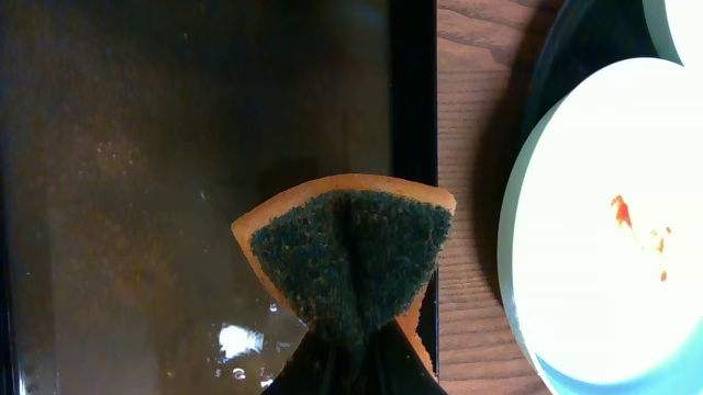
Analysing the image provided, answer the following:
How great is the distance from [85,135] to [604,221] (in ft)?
0.858

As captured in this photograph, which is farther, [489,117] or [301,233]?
[489,117]

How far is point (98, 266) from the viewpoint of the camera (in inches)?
6.23

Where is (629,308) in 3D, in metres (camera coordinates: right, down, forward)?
(0.158, 0.063, 0.202)

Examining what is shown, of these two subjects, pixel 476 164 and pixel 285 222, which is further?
pixel 476 164

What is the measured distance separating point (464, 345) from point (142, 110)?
0.202 metres

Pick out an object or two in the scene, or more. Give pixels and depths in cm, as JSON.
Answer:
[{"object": "orange-and-green sponge", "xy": [346, 252], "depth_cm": 7.8}]

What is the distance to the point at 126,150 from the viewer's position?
158 millimetres

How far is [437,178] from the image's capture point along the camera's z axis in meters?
0.189

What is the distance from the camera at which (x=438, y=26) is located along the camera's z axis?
0.186 meters

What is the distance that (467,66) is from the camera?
0.190 metres

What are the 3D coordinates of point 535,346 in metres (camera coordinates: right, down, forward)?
(0.096, 0.079, 0.189)

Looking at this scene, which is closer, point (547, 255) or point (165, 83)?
point (165, 83)

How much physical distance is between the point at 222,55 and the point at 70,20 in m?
0.062

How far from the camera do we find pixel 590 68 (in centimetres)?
20.0

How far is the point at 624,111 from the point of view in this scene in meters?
0.186

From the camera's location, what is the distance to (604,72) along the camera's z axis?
174 mm

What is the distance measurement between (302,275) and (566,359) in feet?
0.618
